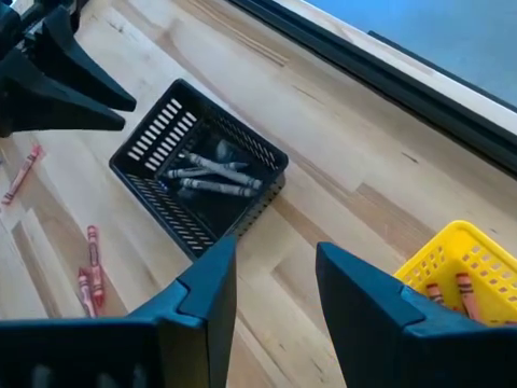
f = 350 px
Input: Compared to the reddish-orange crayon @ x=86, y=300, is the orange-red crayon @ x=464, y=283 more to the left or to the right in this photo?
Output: Right
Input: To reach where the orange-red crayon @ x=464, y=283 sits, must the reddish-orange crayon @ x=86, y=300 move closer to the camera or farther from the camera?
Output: Closer
